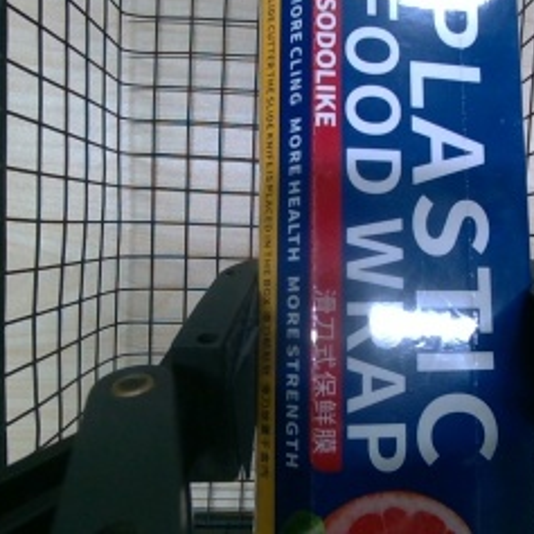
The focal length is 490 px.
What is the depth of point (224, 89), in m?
0.19
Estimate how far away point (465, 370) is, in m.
0.08
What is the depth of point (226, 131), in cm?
19.0
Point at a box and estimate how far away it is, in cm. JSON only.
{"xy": [397, 447], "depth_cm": 8.0}
